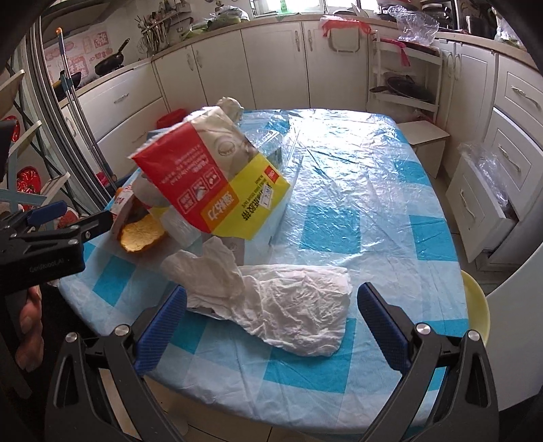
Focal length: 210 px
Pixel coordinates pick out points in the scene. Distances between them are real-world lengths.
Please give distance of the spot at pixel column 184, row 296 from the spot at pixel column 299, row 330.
0.079 m
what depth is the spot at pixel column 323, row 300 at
0.138 m
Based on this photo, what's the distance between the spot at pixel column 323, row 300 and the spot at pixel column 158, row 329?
0.107 m
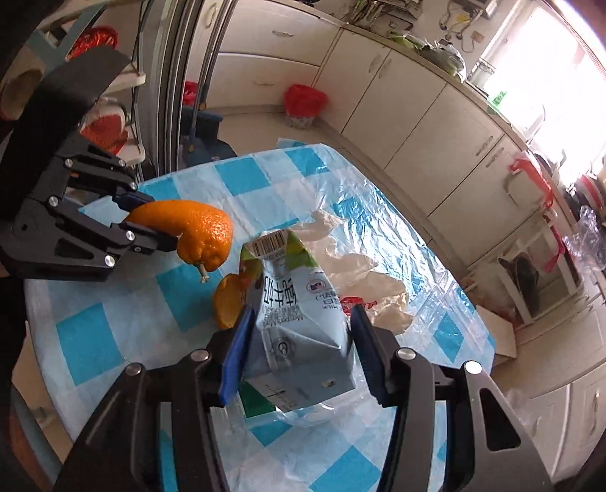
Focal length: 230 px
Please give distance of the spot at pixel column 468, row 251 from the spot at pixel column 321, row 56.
1.462 m
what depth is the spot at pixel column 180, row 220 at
0.148 m
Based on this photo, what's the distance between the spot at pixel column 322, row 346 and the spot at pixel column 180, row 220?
0.130 m
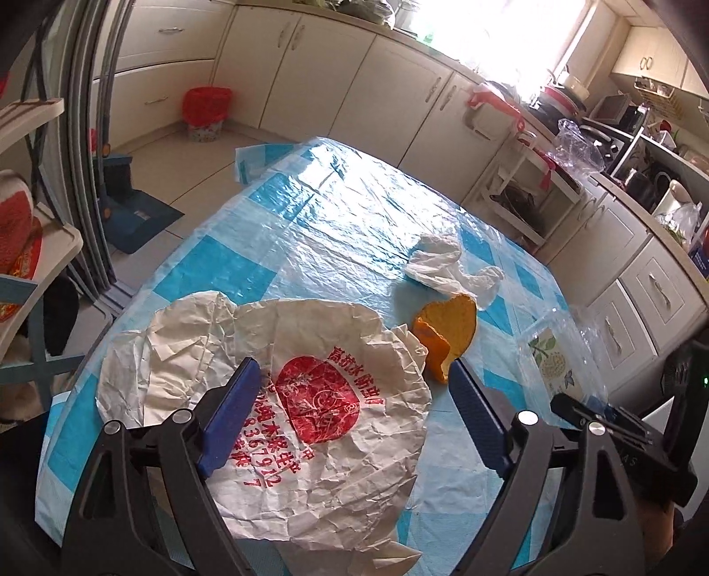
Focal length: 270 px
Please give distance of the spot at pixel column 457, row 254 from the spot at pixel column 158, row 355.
0.236 m
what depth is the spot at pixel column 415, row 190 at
0.363 m
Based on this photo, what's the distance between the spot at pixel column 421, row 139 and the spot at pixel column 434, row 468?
1.275 m
